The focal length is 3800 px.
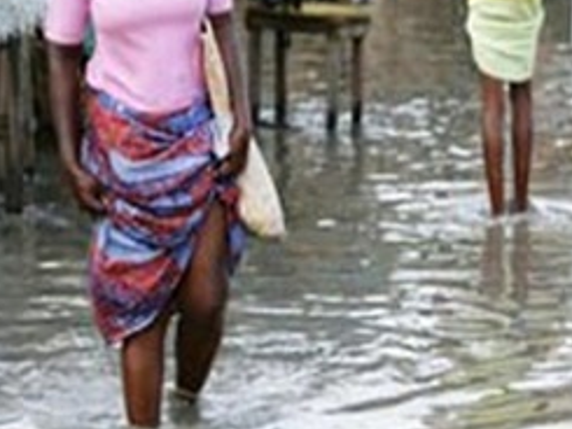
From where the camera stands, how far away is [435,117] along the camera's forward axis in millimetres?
16530

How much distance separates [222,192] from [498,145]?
14.5 ft

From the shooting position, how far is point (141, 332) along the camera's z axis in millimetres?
9257

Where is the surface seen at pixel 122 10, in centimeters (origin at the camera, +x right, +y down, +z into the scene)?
(-39, -49, 908)

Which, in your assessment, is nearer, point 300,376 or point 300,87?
point 300,376

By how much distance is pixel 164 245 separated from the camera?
361 inches

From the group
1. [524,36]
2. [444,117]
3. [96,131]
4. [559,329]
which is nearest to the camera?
[96,131]

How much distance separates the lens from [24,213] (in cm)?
1343

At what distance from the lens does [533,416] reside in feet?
33.0

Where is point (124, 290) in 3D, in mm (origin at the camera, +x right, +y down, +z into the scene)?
(-390, 184, 9217)

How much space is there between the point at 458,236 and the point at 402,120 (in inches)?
128

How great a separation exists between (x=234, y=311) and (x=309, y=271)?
2.70 feet

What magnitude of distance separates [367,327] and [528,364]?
2.34 ft

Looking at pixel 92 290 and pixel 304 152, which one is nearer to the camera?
pixel 92 290

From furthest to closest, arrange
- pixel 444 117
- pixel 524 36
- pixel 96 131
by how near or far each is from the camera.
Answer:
1. pixel 444 117
2. pixel 524 36
3. pixel 96 131

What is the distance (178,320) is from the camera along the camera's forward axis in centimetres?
954

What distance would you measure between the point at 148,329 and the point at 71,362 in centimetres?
150

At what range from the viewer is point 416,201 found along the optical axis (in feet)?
46.0

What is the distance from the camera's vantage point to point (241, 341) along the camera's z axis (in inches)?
435

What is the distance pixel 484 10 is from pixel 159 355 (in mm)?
4536

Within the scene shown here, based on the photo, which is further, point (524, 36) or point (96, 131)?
point (524, 36)

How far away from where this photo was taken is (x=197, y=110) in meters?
9.19

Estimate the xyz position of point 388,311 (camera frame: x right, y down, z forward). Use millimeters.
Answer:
(314, 297, 11630)
